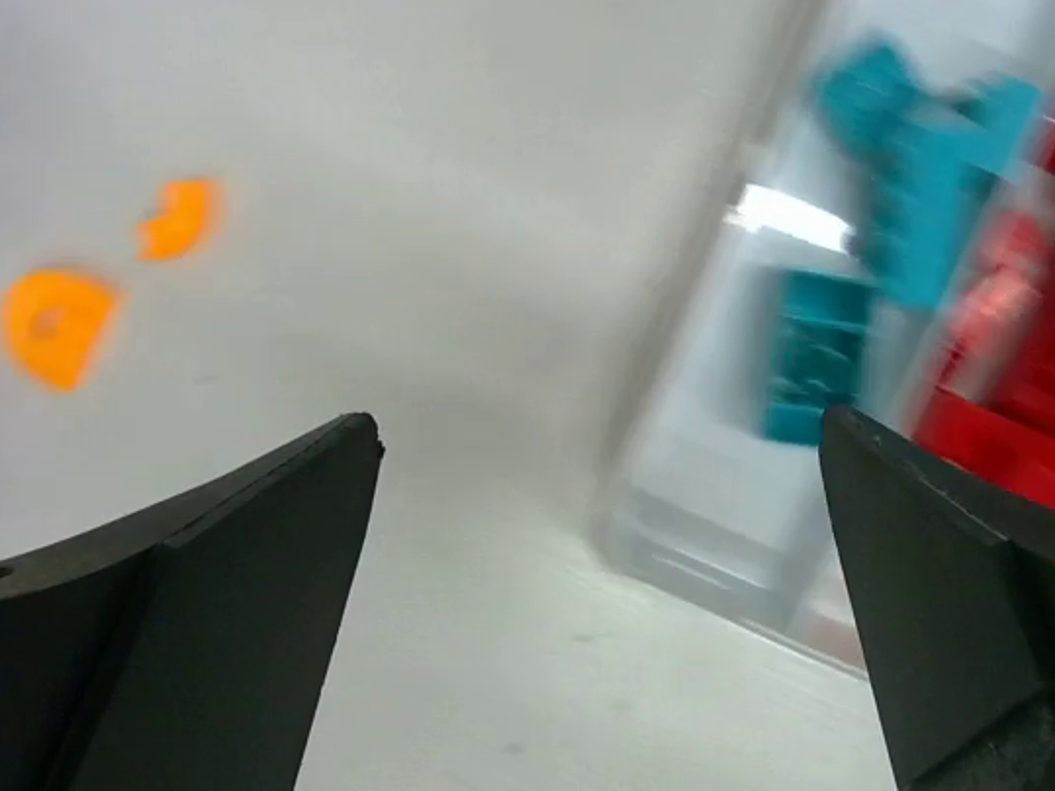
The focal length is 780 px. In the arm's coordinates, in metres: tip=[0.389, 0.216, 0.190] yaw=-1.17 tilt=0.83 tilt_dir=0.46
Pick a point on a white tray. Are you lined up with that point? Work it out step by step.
White tray: at (680, 537)
Where the gripper would land if lowered straight down: (642, 357)
Error right in the picture ≈ 0.015 m
Error up in the picture ≈ -0.073 m
Picture right, in the arm's axes = (cos(yaw), sin(yaw)) = (cos(-1.17), sin(-1.17)) = (0.390, -0.921)
Picture up, in the arm's axes = (-sin(yaw), cos(yaw)) = (0.921, 0.390)
Move = error right * picture right + error up * picture up = 0.015 * (0.390, -0.921) + (-0.073) * (0.921, 0.390) = (-0.061, -0.042) m
Goal = tip + move = (0.389, 0.216) + (-0.061, -0.042) = (0.328, 0.174) m
Length of the move = sqrt((-0.061)^2 + (-0.042)^2) = 0.074 m
Lined up (within 0.02 m)? 0.074 >= 0.02, so no
